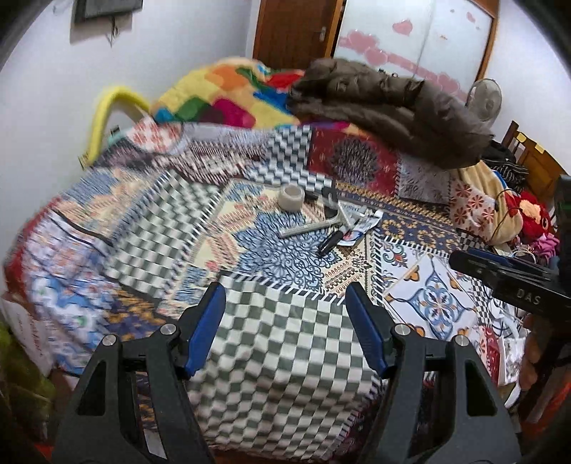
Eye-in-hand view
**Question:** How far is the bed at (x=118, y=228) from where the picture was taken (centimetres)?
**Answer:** Approximately 23.3 centimetres.

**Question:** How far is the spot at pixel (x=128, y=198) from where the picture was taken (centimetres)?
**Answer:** Approximately 27.3 centimetres.

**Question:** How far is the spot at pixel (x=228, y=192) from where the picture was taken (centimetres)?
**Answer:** Approximately 34.0 centimetres.

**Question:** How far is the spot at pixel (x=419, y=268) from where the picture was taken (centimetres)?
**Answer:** Approximately 28.4 centimetres.

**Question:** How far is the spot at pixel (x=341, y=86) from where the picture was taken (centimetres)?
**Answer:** Approximately 46.5 centimetres.

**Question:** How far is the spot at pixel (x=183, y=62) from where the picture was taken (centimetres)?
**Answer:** Approximately 113.7 centimetres.

